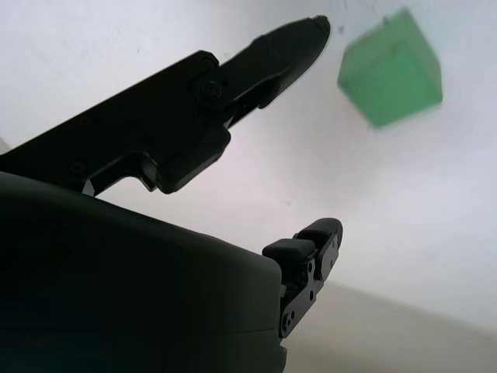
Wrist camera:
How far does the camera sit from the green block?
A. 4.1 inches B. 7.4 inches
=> B
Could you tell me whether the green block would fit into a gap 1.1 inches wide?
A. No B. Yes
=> A
